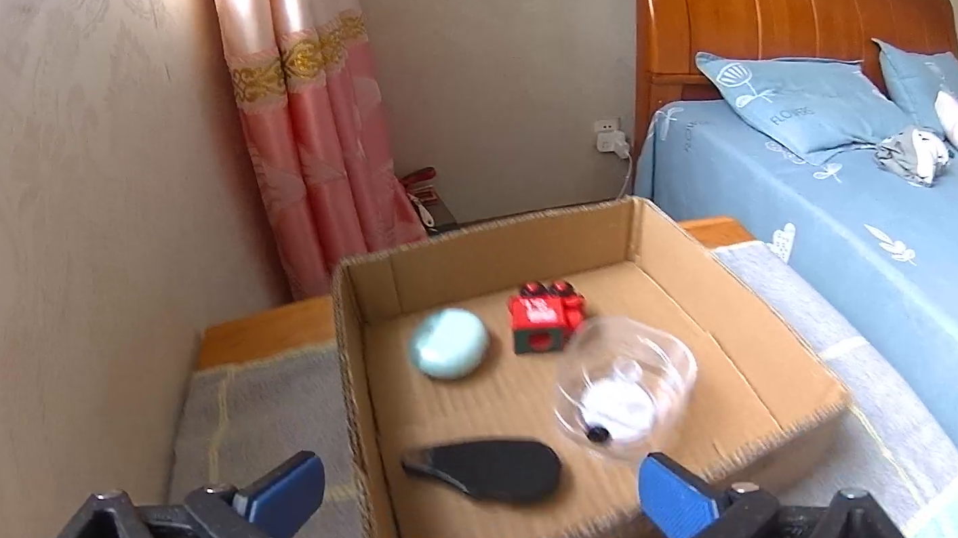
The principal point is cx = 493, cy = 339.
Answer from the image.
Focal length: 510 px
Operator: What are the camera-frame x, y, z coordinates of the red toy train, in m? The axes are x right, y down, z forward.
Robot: 0.042, -0.015, 0.338
